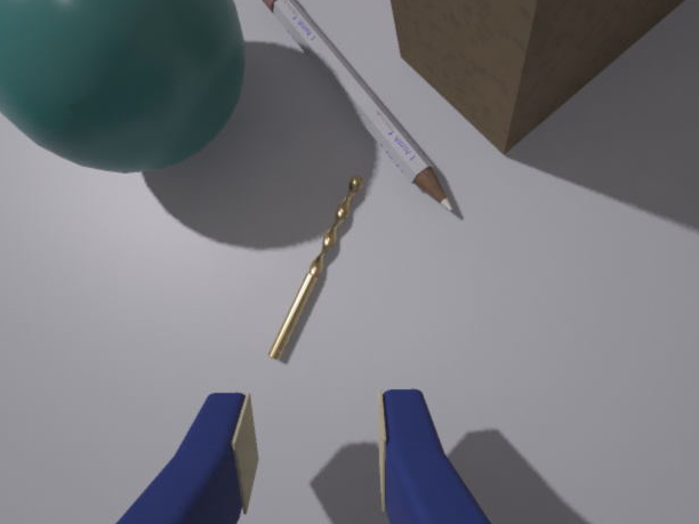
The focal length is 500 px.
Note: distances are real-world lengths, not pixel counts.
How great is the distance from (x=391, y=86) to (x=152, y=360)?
0.112 metres

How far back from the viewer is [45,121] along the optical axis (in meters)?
0.116

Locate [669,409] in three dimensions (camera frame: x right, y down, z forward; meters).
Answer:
(0.078, 0.036, 0.120)

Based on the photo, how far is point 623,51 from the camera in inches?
5.46

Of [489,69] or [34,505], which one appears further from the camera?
[34,505]

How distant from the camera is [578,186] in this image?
0.136m

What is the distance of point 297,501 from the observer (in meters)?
0.134

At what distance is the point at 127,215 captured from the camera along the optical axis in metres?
0.164

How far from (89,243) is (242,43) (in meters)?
0.083

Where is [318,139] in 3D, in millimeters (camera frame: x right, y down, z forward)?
(-10, -38, 155)

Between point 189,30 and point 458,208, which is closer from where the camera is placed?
point 189,30

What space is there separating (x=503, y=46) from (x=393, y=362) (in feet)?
0.270

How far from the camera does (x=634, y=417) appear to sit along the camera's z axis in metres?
0.122

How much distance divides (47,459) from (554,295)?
0.156m

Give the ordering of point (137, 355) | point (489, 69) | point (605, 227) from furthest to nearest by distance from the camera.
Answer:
point (137, 355) → point (605, 227) → point (489, 69)

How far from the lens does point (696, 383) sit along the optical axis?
0.394 feet

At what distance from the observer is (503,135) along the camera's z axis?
131 millimetres
